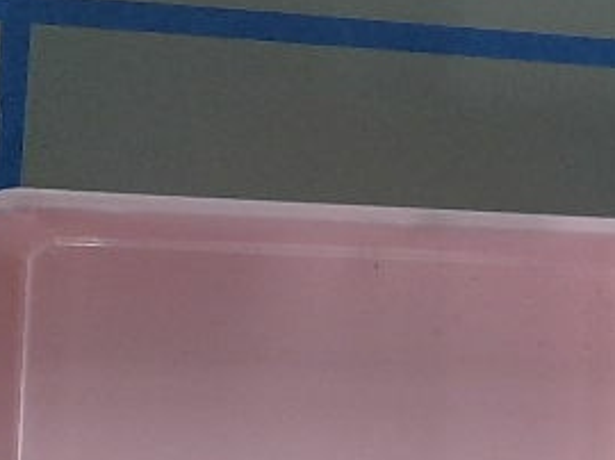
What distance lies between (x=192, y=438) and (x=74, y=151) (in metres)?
0.107

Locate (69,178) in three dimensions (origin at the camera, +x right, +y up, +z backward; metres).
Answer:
(-0.082, 0.018, -0.356)

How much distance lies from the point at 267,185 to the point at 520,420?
123 millimetres

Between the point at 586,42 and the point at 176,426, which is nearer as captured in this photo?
the point at 176,426

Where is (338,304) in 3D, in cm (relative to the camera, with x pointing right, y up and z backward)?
(1.0, -2.6, -37.0)

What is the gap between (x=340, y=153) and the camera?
374mm

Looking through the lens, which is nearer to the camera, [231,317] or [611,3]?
[231,317]

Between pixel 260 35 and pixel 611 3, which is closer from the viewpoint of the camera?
pixel 260 35

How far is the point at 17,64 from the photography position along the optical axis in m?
0.352

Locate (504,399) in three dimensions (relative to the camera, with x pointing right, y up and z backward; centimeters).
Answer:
(6.9, -6.0, -38.1)

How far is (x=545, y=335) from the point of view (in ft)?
1.262

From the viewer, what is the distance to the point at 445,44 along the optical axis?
38.2cm

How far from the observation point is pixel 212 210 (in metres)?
0.264

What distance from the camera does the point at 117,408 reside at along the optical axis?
0.355m

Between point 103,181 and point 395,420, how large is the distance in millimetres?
132

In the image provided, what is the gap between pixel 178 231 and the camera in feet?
1.051

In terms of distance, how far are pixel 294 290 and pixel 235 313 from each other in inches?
0.87

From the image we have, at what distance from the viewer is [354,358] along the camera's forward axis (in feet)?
1.217

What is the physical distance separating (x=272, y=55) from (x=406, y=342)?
0.111m

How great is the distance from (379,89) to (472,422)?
0.401 feet

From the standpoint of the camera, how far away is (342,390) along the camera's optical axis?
37.0 centimetres
